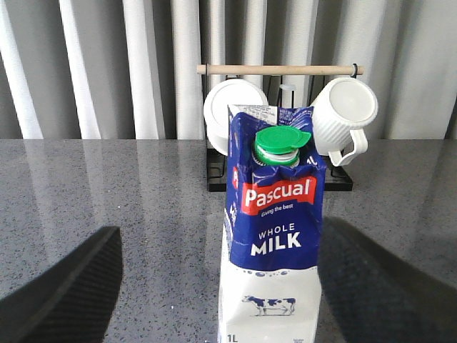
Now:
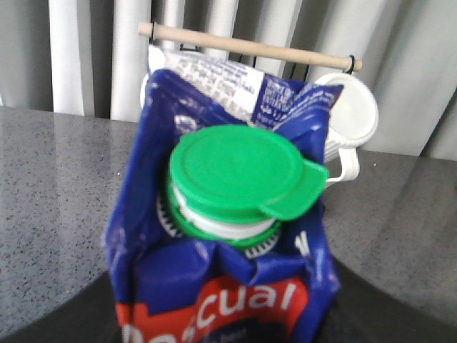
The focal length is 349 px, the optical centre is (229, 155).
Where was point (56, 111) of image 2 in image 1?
[137, 138]
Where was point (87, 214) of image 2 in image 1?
[175, 199]
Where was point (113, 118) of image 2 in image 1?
[179, 138]
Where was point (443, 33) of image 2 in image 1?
[440, 31]
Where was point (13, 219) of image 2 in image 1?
[129, 206]
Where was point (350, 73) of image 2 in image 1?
[354, 76]
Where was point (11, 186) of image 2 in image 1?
[121, 188]
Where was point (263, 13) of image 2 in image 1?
[285, 42]
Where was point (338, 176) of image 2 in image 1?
[352, 150]
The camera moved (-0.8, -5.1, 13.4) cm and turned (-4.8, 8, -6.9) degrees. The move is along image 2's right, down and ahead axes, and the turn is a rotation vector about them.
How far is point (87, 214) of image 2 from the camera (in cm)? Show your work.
Same point in image 1: (175, 199)
Lens distortion: small
With the camera's turn undone = (175, 199) rotated by (4.8, -8, 6.9) degrees = (121, 161)
Shift in y = 161 − 214 = -53 px
Pixels from centre = 161 − 155 = 6 px
Depth = (focal length × move down − pixels from centre × move ahead) ÷ shift = (349 × (-5.1) − 6 × 13.4) ÷ (-53) = (-1779.9 − 80.4) ÷ (-53) = -1860.3 ÷ (-53) = 35.1 cm
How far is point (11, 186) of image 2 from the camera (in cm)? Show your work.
Same point in image 1: (121, 188)
Lens distortion: small
With the camera's turn undone = (121, 188) rotated by (4.8, -8, 6.9) degrees = (64, 143)
Shift in x = 64 − 11 = 53 px
Pixels from centre = 64 − 229 = -165 px
Depth = (focal length × move right − pixels from centre × move ahead) ÷ shift = (349 × (-0.8) − (-165) × 13.4) ÷ 53 = (-279.2 − (-2211)) ÷ 53 = 1931.8 ÷ 53 = 36.4 cm
